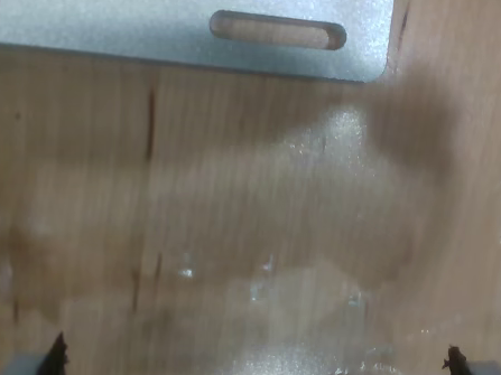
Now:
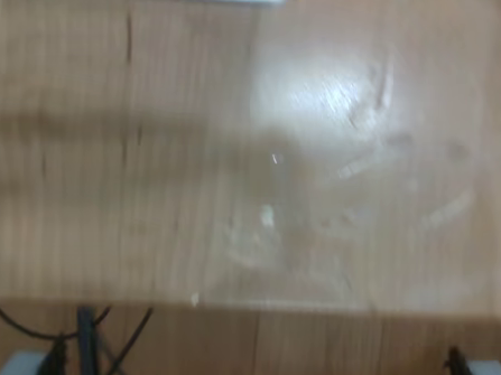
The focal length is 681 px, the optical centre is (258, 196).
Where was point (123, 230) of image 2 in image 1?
out of view
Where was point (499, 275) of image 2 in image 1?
out of view
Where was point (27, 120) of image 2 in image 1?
out of view
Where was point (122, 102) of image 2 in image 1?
[136, 217]
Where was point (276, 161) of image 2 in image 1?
[353, 303]
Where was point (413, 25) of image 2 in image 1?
out of view
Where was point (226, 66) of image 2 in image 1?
[290, 168]
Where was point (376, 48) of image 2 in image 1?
out of view
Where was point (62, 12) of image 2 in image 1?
[52, 87]
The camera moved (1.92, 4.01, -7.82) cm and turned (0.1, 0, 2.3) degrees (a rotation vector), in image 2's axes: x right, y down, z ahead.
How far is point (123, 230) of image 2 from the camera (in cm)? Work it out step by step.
Match in image 1: out of view, so can't triangulate
Estimated depth ≈ 25.0 cm
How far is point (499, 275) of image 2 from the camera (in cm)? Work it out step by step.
Match in image 1: out of view, so can't triangulate
Estimated depth ≈ 27.4 cm
